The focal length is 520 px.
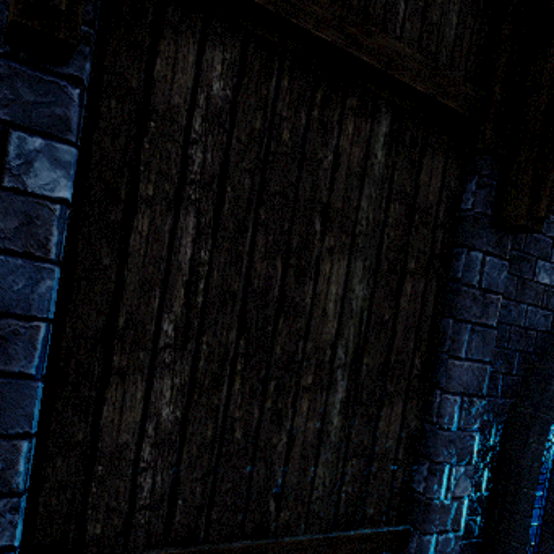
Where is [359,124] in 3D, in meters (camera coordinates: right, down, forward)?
(0.47, -0.86, 3.20)

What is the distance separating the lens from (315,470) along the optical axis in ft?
10.0

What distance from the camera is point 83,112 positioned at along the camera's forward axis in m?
2.21

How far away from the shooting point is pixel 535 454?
3.76 metres

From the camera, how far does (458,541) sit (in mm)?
3607

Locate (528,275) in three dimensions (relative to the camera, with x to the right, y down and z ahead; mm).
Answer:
(1875, 22, 4081)

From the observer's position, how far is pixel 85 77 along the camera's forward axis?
7.16ft

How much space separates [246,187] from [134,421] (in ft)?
4.33

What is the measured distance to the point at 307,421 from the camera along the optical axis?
301 centimetres

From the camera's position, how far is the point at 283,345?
2.91m

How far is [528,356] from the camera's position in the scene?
13.5ft

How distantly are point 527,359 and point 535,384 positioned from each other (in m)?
0.20

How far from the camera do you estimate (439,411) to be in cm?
352

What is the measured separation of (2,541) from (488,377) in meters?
3.18

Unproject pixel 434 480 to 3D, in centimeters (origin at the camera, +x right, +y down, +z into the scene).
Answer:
(105, 139, 345)

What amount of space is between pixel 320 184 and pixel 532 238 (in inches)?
77.3
